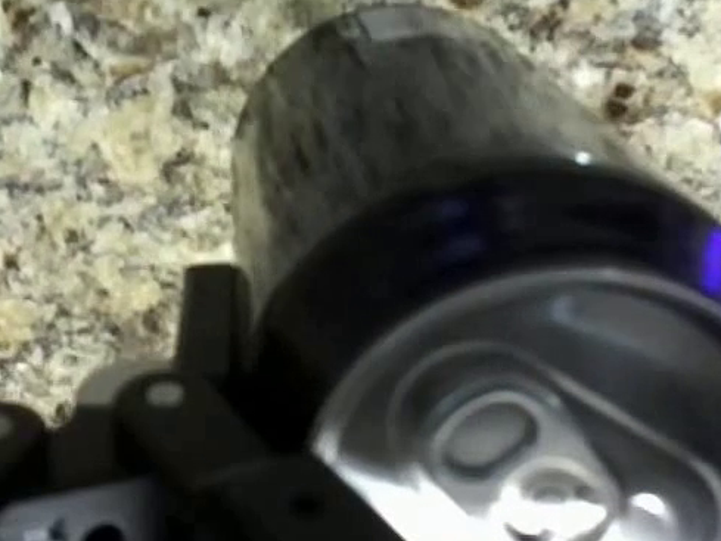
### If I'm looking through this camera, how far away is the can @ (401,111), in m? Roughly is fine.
It's roughly 0.15 m from the lens.

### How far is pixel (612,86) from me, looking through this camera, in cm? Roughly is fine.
Around 27 cm.

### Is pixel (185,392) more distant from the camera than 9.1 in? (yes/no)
no

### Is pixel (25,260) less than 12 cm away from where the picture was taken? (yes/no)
no

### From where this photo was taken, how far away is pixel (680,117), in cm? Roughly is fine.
I'd say 28 cm.

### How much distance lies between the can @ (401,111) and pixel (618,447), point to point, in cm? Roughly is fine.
The distance is about 6 cm.

